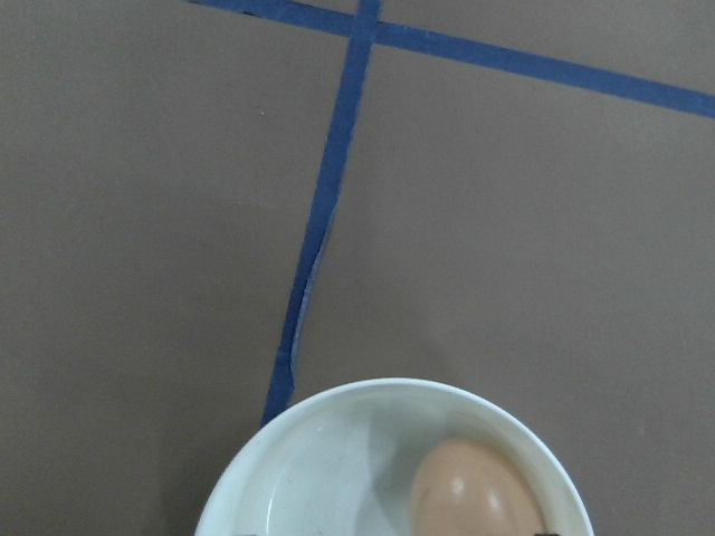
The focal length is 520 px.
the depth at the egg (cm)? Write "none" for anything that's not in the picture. 16.6 cm
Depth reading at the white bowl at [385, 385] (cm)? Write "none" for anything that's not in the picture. 15.8 cm
